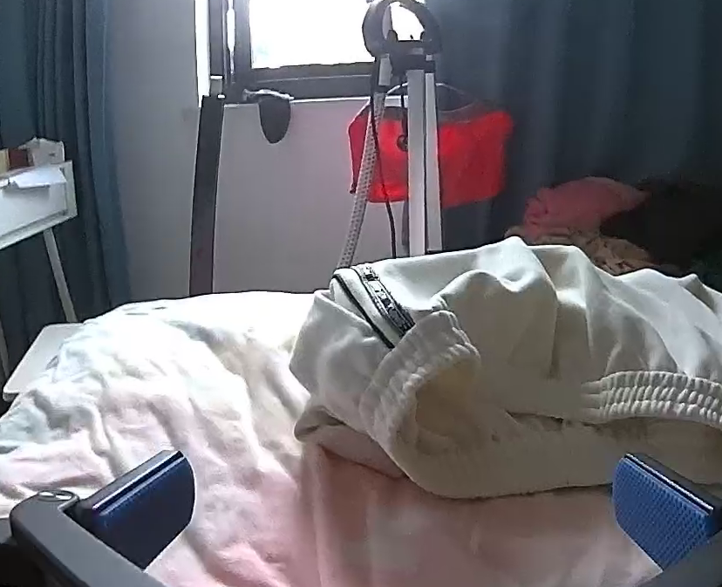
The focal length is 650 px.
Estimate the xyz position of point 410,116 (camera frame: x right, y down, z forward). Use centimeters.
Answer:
(8.8, -32.6, 117.6)

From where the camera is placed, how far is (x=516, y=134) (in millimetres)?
1527

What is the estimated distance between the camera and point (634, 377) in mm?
436

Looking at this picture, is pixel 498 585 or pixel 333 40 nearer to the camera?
pixel 498 585

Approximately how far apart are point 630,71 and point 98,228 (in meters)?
1.547

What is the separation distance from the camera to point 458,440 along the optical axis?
435 millimetres

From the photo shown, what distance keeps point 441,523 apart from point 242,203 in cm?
151.4

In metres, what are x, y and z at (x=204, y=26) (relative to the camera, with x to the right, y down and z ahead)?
(-0.473, -0.791, 1.797)

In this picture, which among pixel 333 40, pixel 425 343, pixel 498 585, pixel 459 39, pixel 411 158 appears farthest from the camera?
pixel 333 40

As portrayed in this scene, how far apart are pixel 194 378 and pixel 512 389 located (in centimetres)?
28.8

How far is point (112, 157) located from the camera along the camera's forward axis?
6.120 ft

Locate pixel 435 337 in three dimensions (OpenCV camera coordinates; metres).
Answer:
(0.048, 0.029, 0.424)

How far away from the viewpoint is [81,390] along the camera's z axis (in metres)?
0.563

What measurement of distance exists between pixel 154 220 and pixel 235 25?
24.97 inches

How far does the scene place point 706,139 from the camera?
1430 mm

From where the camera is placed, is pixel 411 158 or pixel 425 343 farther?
pixel 411 158

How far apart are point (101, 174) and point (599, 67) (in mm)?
1428

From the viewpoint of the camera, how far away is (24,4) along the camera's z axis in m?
1.731

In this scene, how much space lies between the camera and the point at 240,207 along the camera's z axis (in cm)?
182.4

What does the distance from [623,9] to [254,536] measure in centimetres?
145.9

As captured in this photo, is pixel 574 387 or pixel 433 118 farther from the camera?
pixel 433 118

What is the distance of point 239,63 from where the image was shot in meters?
1.860

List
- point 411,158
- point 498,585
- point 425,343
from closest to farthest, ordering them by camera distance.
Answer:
1. point 498,585
2. point 425,343
3. point 411,158
